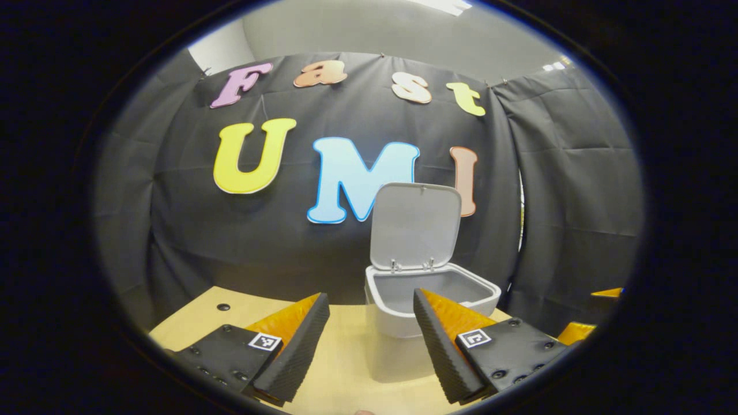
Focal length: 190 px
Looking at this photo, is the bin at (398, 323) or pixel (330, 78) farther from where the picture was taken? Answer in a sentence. My answer is pixel (330, 78).
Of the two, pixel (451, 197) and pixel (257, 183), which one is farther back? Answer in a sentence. Pixel (257, 183) is further.
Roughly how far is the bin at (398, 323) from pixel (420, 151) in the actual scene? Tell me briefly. approx 0.683 m
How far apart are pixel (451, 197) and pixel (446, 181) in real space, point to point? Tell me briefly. Looks like 0.338 m.
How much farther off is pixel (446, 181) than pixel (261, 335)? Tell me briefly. Roughly 0.640 m.
